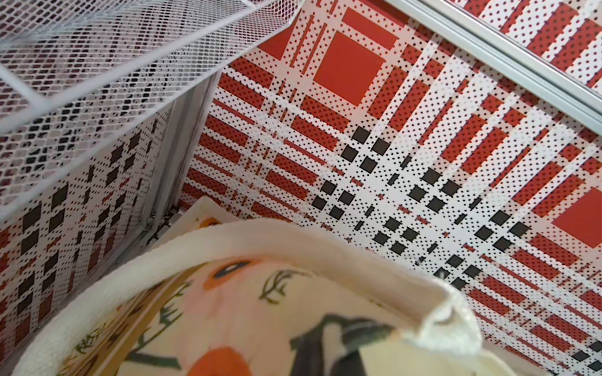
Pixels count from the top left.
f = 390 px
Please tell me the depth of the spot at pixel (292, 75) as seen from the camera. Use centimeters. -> 49.2 cm
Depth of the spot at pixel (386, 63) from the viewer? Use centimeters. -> 45.0 cm
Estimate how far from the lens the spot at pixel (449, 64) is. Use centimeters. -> 42.9 cm
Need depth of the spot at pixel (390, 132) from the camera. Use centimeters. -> 50.1 cm
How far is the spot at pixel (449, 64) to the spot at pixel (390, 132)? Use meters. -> 0.111 m
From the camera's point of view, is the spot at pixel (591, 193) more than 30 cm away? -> Yep
